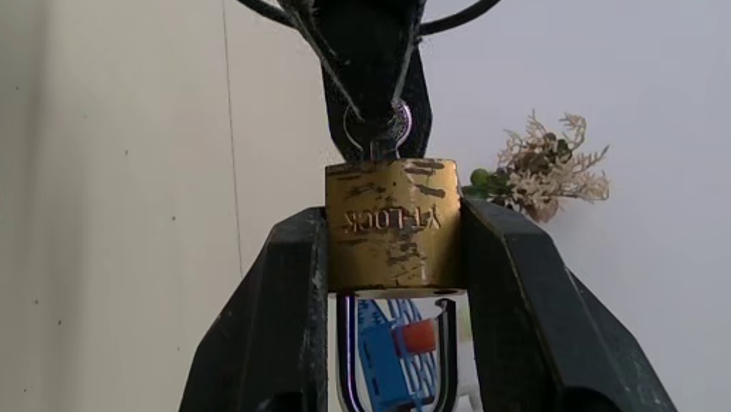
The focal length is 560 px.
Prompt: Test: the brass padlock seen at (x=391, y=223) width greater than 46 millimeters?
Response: No.

